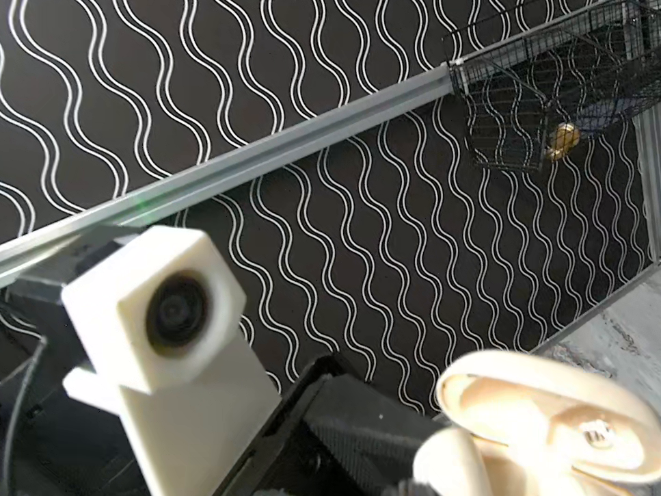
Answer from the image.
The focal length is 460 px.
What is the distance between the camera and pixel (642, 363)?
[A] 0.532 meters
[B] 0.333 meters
[A]
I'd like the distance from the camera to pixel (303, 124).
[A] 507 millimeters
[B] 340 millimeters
[A]
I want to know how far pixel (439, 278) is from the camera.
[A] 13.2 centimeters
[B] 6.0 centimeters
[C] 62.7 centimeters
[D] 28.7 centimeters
[C]
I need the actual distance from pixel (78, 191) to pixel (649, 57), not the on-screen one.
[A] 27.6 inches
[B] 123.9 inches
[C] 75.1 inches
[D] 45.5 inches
[A]
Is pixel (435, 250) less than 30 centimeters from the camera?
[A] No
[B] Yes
[A]
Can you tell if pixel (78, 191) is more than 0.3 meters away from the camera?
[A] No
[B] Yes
[B]
